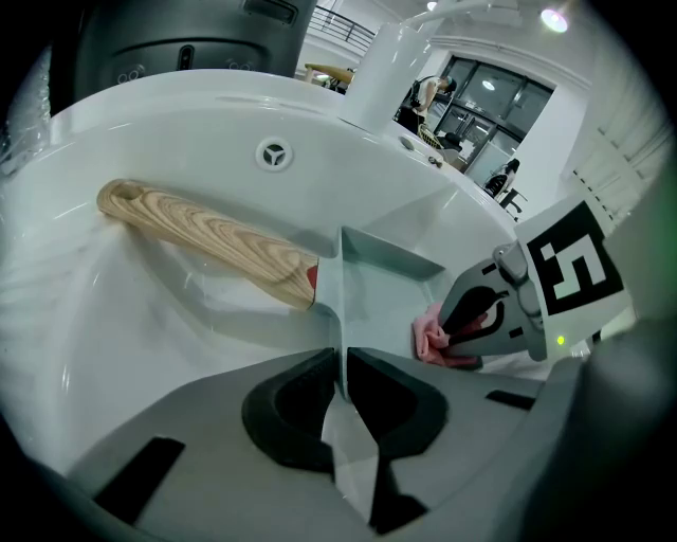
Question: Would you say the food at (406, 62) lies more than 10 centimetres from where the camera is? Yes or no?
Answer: No food in view, so I can't say.

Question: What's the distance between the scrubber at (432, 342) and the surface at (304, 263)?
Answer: around 15.8 centimetres

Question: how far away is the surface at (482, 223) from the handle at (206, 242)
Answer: around 33.0 centimetres

